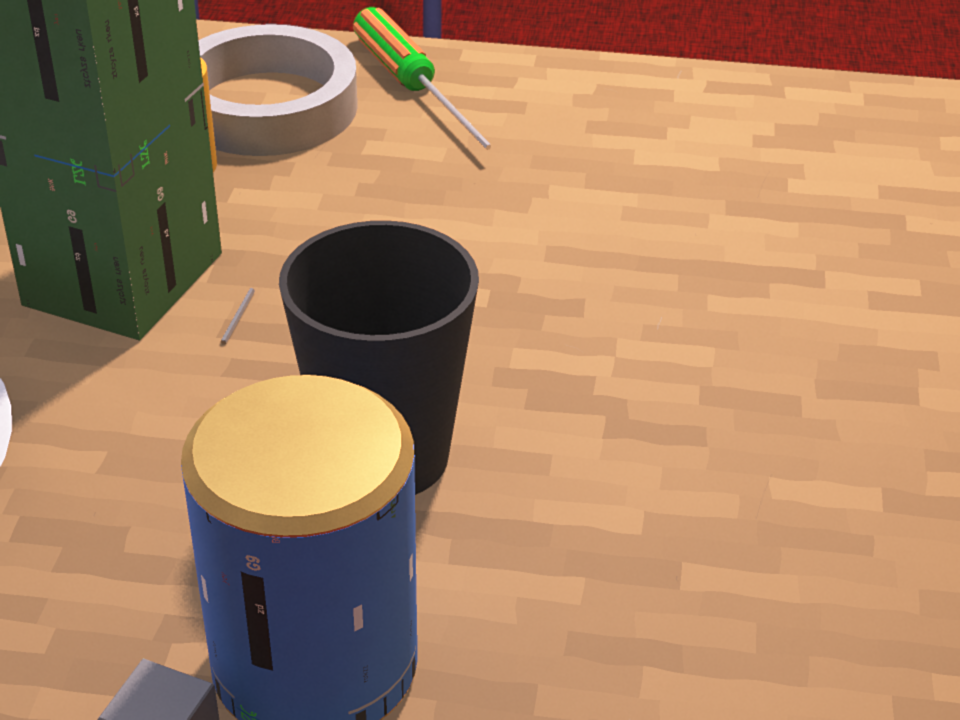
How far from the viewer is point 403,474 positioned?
499mm

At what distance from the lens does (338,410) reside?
51.7 cm

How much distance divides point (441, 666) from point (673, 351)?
0.21 meters

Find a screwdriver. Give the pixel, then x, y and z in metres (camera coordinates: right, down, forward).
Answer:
(403, 59), at (-0.042, -0.166, 0.880)

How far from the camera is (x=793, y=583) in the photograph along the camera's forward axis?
610mm

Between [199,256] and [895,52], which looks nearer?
[199,256]

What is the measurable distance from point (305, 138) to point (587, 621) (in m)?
0.35

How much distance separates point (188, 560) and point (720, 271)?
0.30 m

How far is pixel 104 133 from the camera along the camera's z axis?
0.65 m

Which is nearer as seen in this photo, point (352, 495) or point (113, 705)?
point (352, 495)

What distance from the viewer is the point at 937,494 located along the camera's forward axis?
64.9 cm

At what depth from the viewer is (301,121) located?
0.83m

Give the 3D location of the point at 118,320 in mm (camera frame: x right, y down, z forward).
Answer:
(-162, -18, 713)

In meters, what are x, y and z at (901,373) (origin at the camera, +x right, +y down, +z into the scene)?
(0.187, 0.006, 0.707)

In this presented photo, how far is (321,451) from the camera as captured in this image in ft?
1.65

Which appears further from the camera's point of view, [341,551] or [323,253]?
[323,253]

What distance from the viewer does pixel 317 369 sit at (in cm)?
59.6

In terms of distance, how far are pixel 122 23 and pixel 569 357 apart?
9.41 inches
